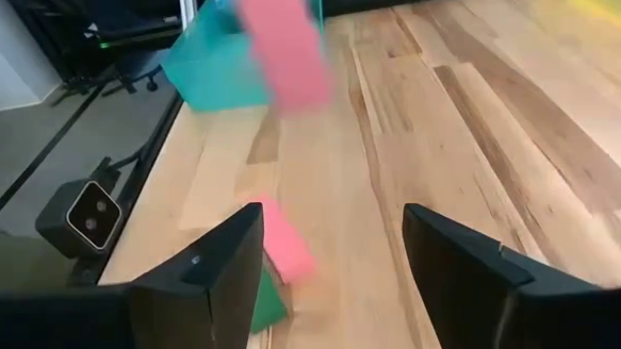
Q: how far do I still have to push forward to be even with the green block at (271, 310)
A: 6.6 cm
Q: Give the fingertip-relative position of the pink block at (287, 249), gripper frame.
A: left by 2.6 cm, down by 8.9 cm and forward by 10.7 cm
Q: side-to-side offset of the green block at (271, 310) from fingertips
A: left by 3.4 cm
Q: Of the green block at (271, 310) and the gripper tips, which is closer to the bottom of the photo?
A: the green block at (271, 310)
